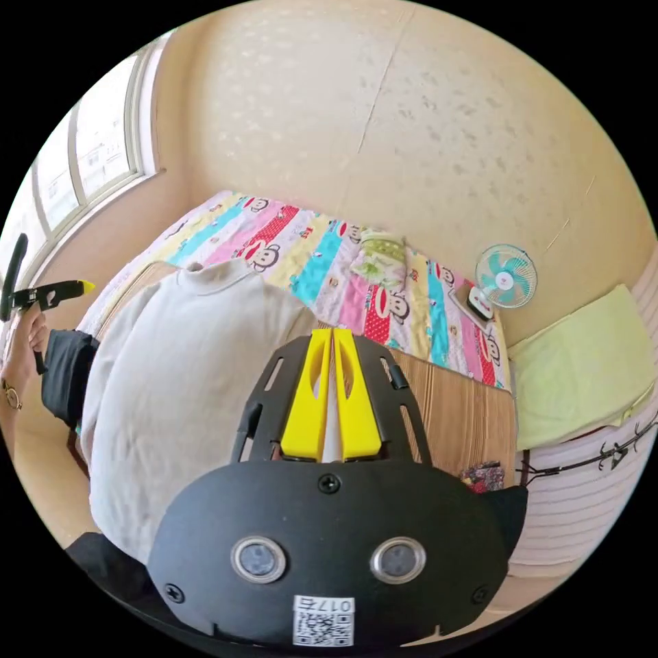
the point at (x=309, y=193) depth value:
100 cm.
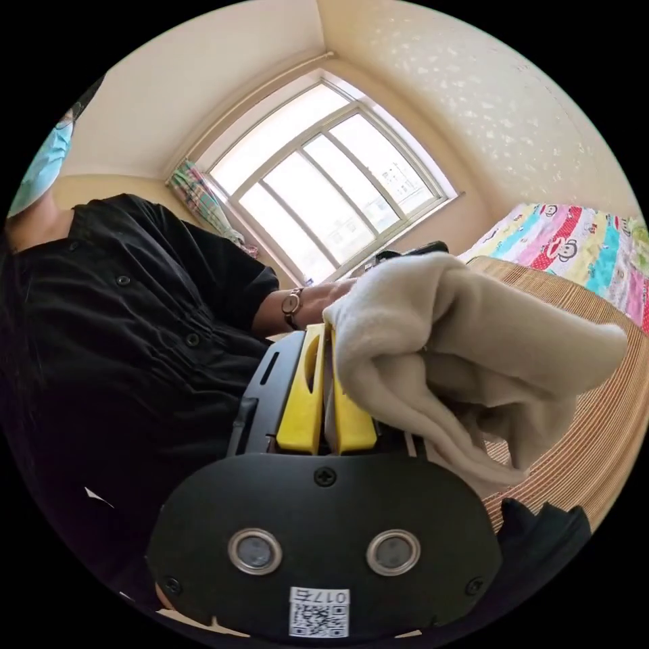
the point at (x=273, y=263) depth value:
167 cm.
